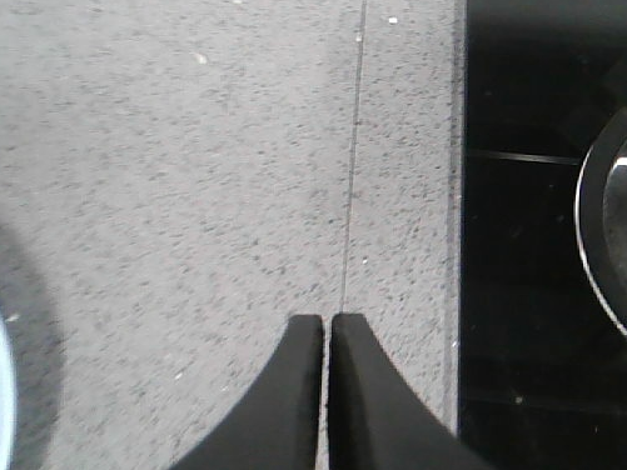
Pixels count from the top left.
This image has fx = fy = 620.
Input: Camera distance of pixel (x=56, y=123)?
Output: 13.7 in.
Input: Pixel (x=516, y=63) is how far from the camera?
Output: 13.8 in.
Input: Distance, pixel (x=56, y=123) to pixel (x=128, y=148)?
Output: 1.7 in.
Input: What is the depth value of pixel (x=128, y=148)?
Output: 13.5 in.
